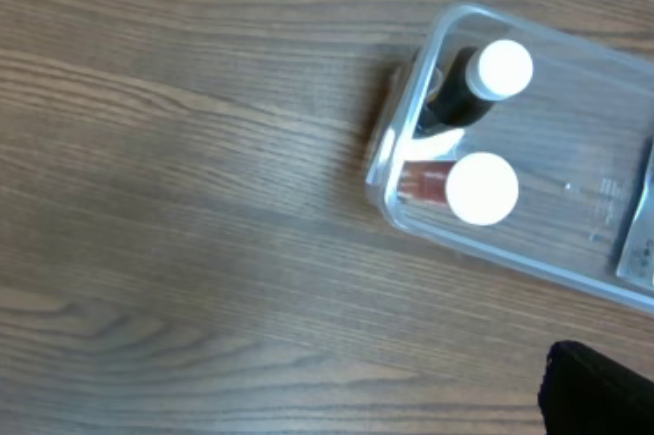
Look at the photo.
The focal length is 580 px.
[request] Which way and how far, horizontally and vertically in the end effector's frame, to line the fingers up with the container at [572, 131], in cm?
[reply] It's 22.5 cm to the right and 9.5 cm down in the gripper's frame.
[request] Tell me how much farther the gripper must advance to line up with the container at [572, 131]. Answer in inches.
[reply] The container at [572, 131] is 12.4 in ahead.
